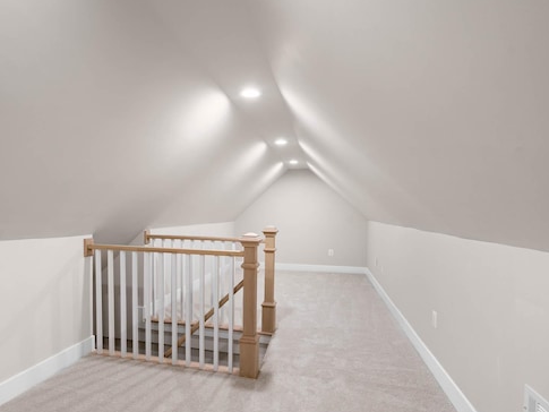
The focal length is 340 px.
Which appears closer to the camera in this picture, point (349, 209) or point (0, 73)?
point (0, 73)

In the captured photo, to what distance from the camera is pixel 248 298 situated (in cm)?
249

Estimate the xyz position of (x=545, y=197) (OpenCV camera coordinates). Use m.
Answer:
(0.76, -0.02, 1.04)

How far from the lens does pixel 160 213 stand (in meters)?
3.77

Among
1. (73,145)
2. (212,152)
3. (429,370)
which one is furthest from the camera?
(212,152)

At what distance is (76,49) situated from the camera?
141 cm

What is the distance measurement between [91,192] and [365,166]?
2.07m

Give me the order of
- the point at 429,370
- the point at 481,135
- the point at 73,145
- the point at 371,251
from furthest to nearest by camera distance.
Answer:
the point at 371,251 > the point at 429,370 > the point at 73,145 > the point at 481,135

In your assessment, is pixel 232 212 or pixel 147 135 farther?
pixel 232 212

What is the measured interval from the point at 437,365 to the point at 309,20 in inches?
95.1

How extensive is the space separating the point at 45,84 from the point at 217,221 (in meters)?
4.99

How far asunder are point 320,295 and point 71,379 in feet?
11.4

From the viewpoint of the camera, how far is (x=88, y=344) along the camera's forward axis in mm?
2722

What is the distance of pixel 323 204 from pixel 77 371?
5524 millimetres

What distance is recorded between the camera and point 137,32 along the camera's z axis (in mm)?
1631

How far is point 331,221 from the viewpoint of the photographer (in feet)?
23.4

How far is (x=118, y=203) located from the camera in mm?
2765

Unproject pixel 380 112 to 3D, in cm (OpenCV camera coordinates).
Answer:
(48, -43, 163)

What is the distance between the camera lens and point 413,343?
3.18 meters

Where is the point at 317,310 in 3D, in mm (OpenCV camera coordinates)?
(522, 1305, 4263)

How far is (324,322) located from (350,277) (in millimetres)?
2853

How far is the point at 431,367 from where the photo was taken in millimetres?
2643

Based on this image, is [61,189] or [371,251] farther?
[371,251]
